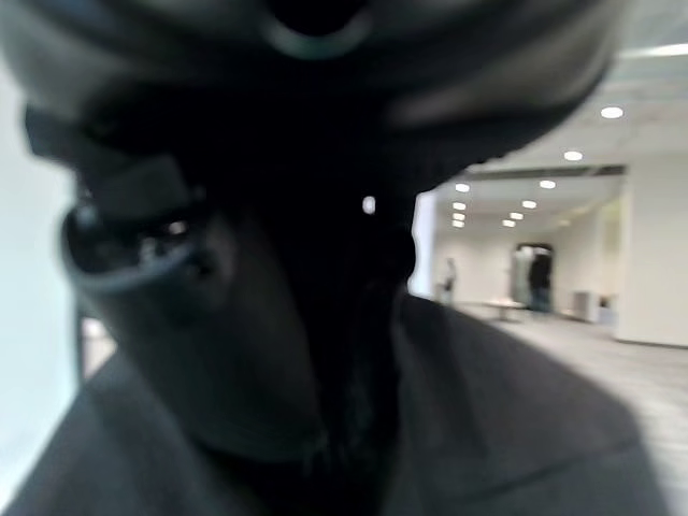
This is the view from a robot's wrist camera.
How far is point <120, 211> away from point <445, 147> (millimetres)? 59 mm.
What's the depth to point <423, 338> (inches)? 3.2 in.
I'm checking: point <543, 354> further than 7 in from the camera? No.
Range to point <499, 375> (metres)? 0.082 m.
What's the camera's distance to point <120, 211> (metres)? 0.056 m.
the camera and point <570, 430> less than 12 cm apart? Yes.
